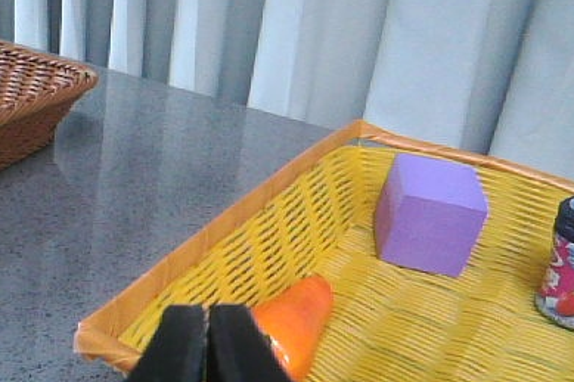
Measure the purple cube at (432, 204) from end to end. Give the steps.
True size ≈ 8.3 cm
Edges: (418, 269), (443, 160)
Size in the image = sqrt((443 - 418)^2 + (269 - 160)^2) = 112 px
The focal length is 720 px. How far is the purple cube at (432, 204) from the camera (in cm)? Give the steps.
Depth = focal length * true size / size in the image = 720 * 8.3 / 112 = 53.4 cm
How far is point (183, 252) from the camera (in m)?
0.36
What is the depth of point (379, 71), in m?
0.76
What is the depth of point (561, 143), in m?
0.70
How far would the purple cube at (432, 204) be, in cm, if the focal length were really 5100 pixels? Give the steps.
Depth = focal length * true size / size in the image = 5100 * 8.3 / 112 = 377.9 cm
